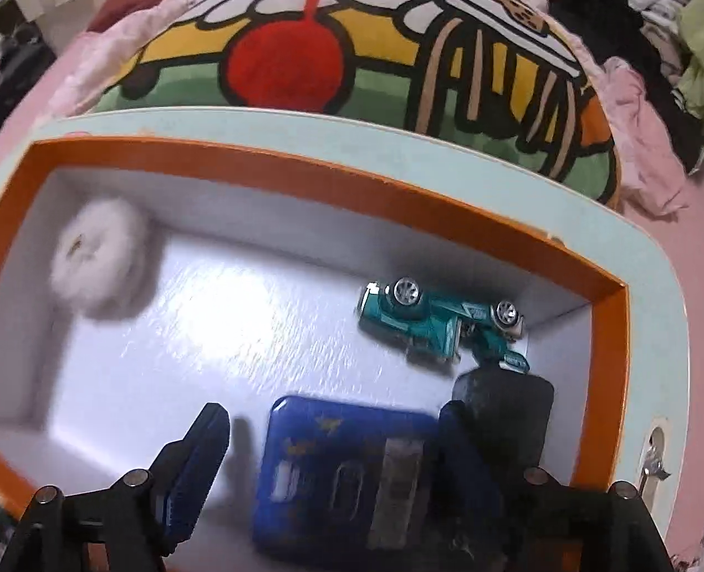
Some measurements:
Query: The spot at pixel (60, 411) — depth?
Result: ~11.7 cm
Query: is there a teal toy car here
Result: Yes
Query: Can you tell if the spot at pixel (612, 426) is more than 3.6 cm away from the camera?
Result: Yes
